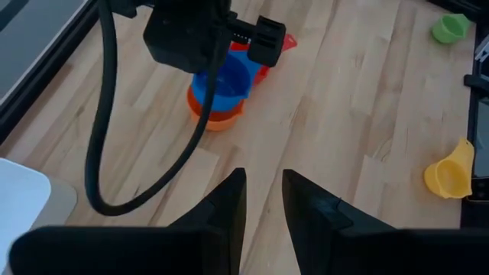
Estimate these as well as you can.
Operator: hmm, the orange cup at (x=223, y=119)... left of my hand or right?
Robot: Left.
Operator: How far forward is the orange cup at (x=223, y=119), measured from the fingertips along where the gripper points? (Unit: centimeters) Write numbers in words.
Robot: Twenty-six centimetres.
